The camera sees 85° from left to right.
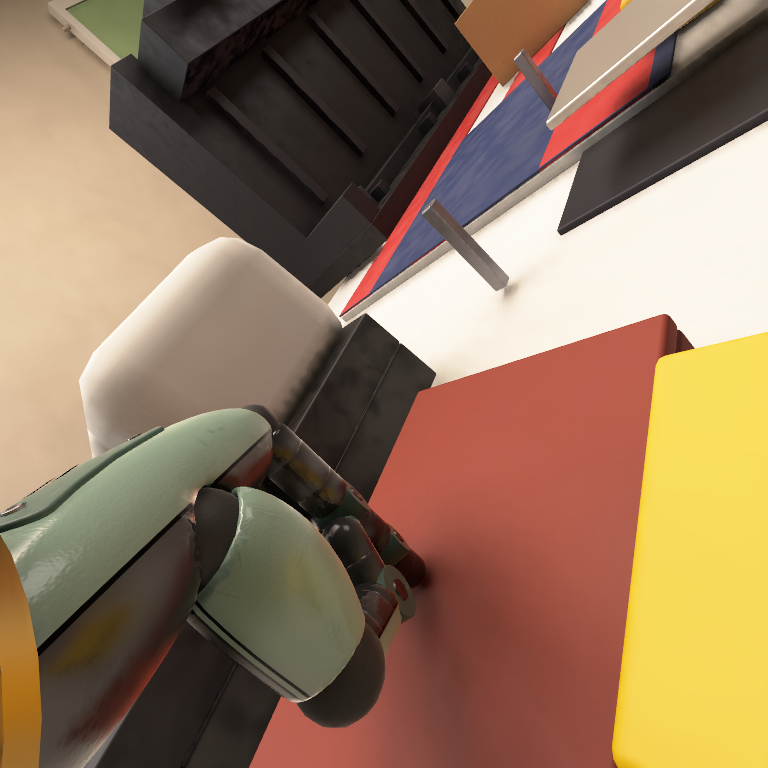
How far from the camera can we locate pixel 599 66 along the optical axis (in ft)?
0.95

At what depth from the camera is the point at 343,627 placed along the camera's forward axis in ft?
0.25

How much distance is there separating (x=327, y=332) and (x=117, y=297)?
2.47 metres

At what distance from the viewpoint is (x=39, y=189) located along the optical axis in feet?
7.16

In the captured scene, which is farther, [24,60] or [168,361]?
[24,60]

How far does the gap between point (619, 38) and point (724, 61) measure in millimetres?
75

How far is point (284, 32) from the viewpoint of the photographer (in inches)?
43.38

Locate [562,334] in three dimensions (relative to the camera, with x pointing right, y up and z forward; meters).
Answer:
(0.109, 0.030, 0.256)

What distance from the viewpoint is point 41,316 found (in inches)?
81.62

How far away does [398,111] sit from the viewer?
4.227 ft

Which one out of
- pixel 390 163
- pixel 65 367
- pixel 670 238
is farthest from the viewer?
pixel 65 367

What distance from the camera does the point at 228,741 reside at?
0.20 metres

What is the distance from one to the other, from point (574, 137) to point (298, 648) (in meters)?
0.47

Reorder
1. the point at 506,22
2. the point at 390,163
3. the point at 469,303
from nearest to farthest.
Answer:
the point at 469,303 < the point at 506,22 < the point at 390,163

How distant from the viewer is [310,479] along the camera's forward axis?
122mm

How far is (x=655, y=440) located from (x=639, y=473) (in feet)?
0.17

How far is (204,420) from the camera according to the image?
3.74 inches

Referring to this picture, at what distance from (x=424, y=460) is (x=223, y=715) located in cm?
15.7

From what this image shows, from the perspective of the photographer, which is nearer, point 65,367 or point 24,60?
point 65,367

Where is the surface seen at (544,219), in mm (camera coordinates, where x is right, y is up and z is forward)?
(145, 149, 378)

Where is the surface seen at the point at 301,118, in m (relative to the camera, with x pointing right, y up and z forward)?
(-0.211, 0.680, 1.072)

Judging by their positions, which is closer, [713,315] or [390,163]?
[713,315]

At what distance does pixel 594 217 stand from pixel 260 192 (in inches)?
33.25
